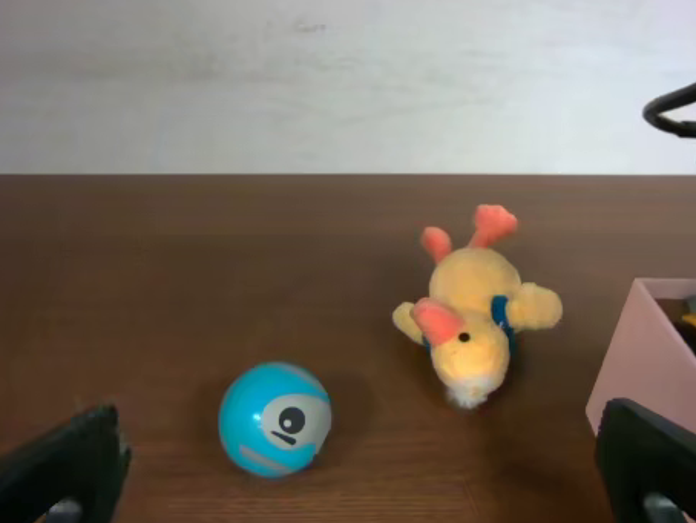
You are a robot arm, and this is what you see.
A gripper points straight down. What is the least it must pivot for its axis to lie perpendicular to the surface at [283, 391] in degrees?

about 14°

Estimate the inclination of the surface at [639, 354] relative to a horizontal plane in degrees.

about 89°

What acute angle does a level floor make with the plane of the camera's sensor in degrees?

about 57°

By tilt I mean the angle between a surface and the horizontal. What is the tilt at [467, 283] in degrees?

about 26°

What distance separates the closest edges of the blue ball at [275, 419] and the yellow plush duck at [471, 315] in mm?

about 74 millimetres

